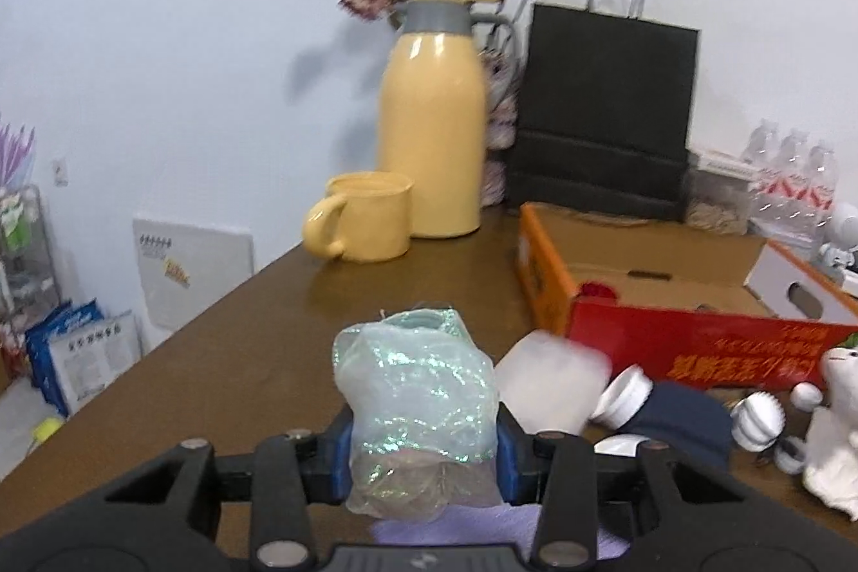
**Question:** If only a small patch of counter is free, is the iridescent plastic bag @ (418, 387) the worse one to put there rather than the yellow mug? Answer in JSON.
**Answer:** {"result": "no"}

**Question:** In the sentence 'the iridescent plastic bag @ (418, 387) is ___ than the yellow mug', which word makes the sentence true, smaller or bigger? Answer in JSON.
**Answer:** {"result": "smaller"}

